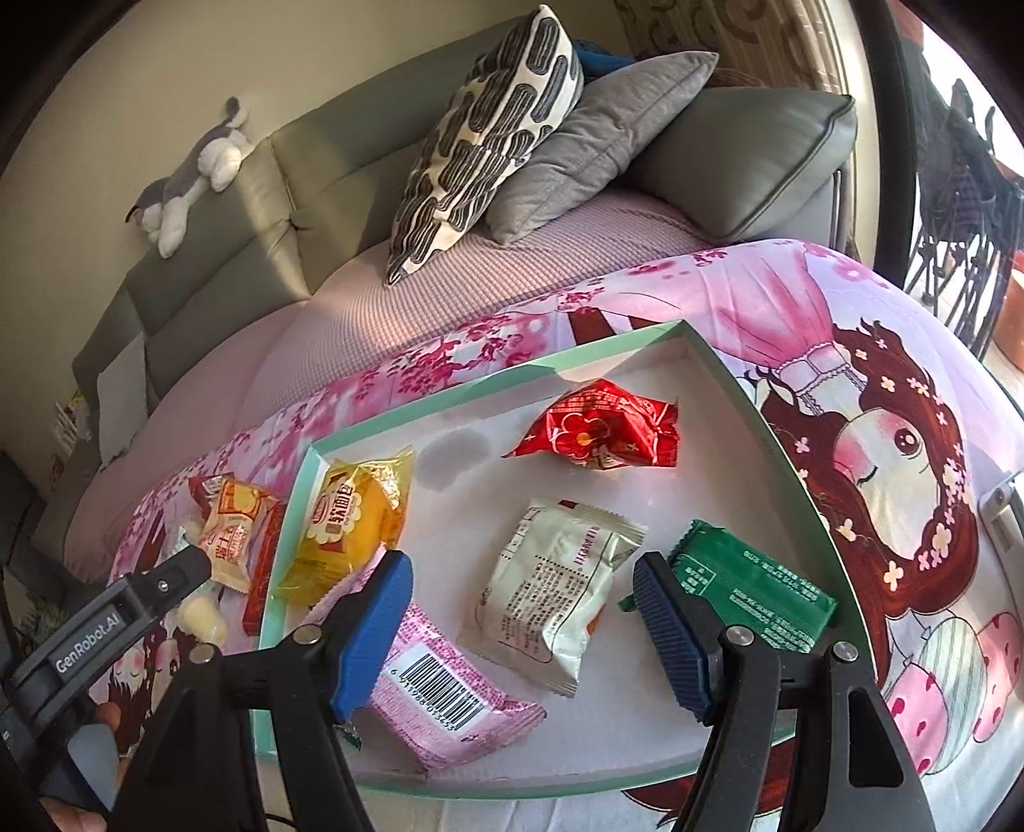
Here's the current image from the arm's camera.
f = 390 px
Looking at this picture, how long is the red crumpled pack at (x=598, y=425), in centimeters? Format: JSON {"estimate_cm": 7.0}
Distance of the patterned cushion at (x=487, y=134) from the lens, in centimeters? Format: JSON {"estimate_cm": 33.3}
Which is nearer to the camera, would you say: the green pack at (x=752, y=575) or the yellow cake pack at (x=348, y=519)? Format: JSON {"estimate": "green pack"}
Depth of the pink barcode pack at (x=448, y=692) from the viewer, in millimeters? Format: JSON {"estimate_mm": 129}
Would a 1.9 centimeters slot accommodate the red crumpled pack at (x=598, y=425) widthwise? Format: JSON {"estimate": false}
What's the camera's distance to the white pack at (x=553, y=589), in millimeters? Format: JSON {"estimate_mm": 160}
